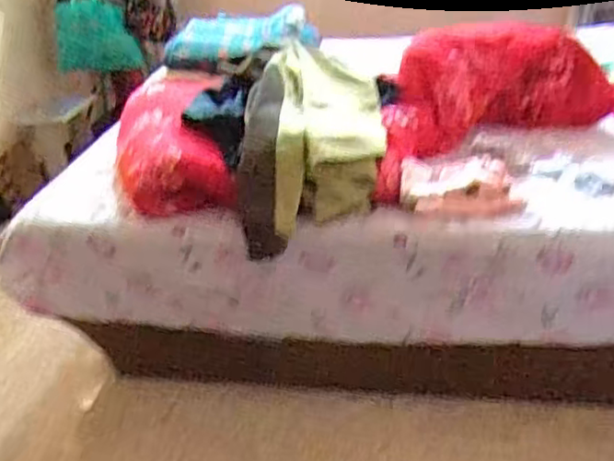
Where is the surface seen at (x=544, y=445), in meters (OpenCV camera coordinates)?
(0.535, 0.484, 1.472)

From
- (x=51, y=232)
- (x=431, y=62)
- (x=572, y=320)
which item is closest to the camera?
(x=572, y=320)

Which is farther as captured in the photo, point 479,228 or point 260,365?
point 260,365

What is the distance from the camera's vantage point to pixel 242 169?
1571 mm

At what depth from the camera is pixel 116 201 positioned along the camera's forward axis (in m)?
1.70

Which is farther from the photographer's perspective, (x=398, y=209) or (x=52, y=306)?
(x=52, y=306)

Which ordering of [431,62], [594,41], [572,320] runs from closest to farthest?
[572,320]
[431,62]
[594,41]

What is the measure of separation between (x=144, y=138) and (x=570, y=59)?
1153 mm

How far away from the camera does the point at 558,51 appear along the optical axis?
69.98 inches

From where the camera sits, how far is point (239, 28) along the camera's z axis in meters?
2.28

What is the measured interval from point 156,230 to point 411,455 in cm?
80.4

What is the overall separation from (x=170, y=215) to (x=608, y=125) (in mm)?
1166

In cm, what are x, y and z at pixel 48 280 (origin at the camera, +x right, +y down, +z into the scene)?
(-65.1, 12.6, 166.2)

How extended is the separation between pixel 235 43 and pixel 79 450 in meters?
1.32

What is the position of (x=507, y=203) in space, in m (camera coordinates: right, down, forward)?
(0.454, -0.061, 1.480)

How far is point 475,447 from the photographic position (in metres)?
1.49

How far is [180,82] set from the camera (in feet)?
6.31

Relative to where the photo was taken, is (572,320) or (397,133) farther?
(397,133)

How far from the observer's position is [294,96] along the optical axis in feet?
5.61

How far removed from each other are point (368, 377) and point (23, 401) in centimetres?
94.7

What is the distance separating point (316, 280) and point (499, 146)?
0.59 m

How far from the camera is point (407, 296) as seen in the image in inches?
60.10

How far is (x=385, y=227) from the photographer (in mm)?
1501
